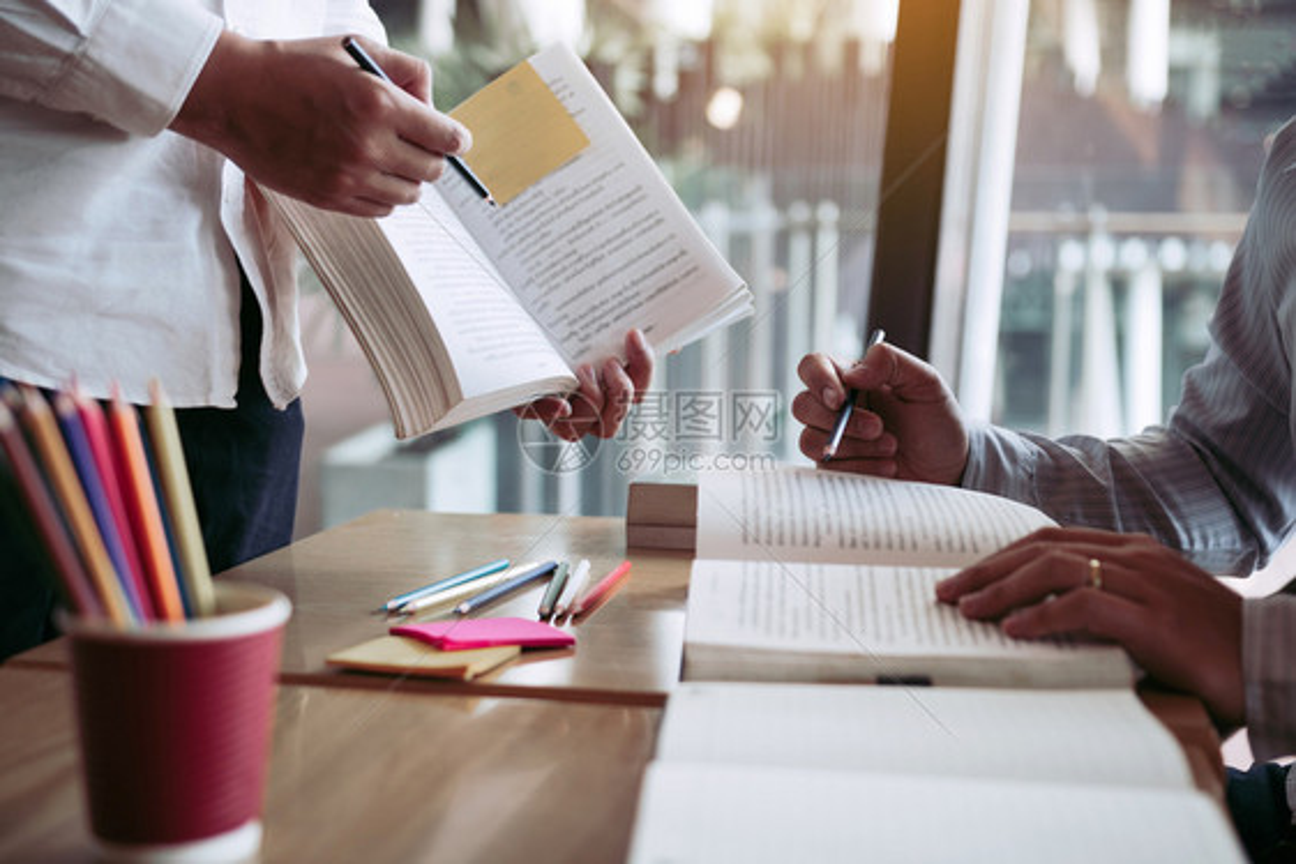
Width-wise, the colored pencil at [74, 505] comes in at 8 millimeters.
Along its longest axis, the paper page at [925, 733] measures 219 millimeters.
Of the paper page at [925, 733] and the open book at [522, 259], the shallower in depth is the paper page.
